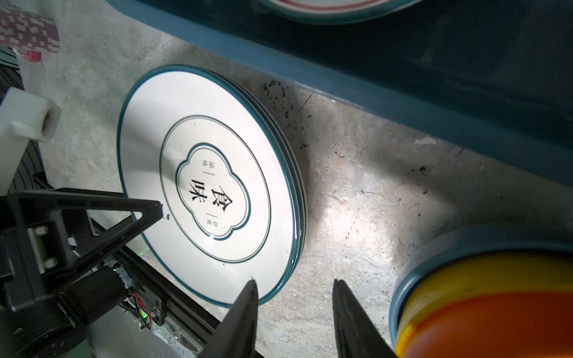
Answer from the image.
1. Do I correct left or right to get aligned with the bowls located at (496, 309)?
Right.
